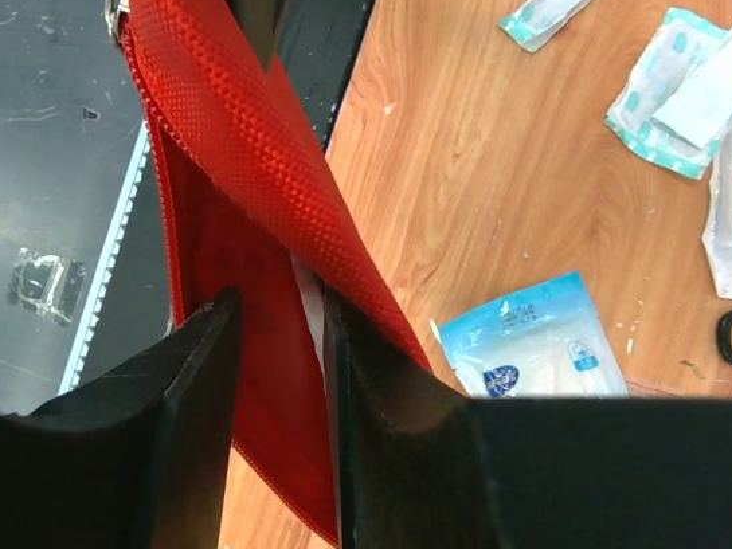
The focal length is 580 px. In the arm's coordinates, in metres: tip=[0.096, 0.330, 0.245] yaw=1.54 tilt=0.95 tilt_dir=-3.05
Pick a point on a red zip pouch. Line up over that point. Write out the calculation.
Red zip pouch: pixel (257, 216)
Spot straight below the gripper: (281, 299)
Gap right in the picture ≈ 0.006 m, ignoring height (the point only appears left of the landing spot because of the viewpoint)
Gap up in the picture ≈ 0.017 m
Picture right, in the arm's axes = (cos(yaw), sin(yaw)) = (cos(1.54), sin(1.54)) = (0.031, 1.000)
Picture up, in the arm's axes = (-sin(yaw), cos(yaw)) = (-1.000, 0.031)
Move = gap right × picture right + gap up × picture up = 0.006 × (0.031, 1.000) + 0.017 × (-1.000, 0.031) = (-0.017, 0.007) m
Target = tip + move = (0.096, 0.330) + (-0.017, 0.007) = (0.079, 0.337) m
Length of the move = √((-0.017)² + 0.007²) = 0.018 m
Lined up before the move (within 0.02 m)? 0.018 < 0.02, so yes
